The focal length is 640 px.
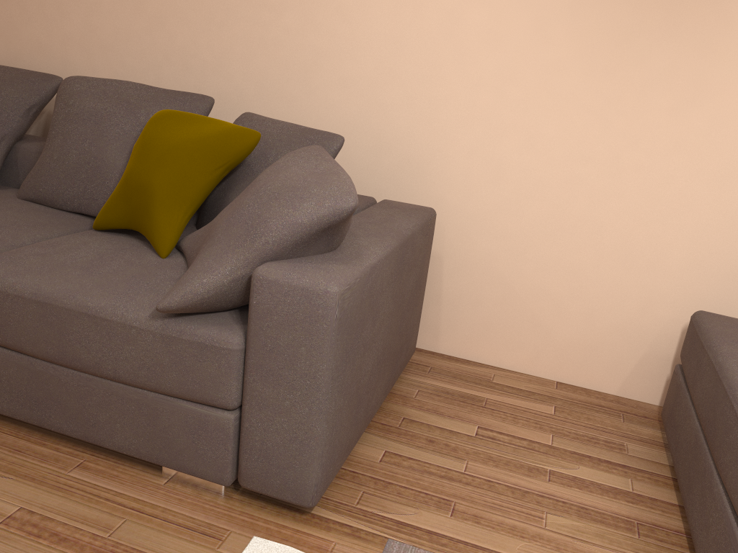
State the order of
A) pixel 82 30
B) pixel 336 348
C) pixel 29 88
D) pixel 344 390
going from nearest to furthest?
pixel 336 348
pixel 344 390
pixel 29 88
pixel 82 30

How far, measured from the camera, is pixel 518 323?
3.01 m

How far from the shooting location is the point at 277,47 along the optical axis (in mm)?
3011

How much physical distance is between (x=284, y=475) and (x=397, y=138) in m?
1.69

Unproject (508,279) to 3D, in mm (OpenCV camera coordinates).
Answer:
(647, 15, 2967)

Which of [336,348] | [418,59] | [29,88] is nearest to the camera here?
[336,348]

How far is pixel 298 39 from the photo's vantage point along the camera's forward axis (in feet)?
9.75

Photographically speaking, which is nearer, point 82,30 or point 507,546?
point 507,546

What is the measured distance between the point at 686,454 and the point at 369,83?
6.52 ft

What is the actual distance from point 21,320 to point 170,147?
2.49 feet

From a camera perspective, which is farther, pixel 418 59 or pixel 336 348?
pixel 418 59

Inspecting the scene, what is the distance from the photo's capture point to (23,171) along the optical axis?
121 inches

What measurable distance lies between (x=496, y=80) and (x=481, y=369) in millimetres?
1323

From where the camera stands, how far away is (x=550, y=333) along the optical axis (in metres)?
2.97

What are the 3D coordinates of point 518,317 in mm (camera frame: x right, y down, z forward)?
(702, 191, 2999)

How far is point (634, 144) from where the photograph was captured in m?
2.66

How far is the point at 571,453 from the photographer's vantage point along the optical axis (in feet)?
7.97

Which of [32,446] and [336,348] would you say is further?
[32,446]

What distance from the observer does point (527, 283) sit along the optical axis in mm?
2944

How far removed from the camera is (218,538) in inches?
70.3

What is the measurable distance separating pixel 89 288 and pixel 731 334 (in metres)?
2.17

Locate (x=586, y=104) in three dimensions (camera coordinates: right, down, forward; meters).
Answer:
(0.91, -0.72, 2.67)

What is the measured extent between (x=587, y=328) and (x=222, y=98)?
6.80 feet
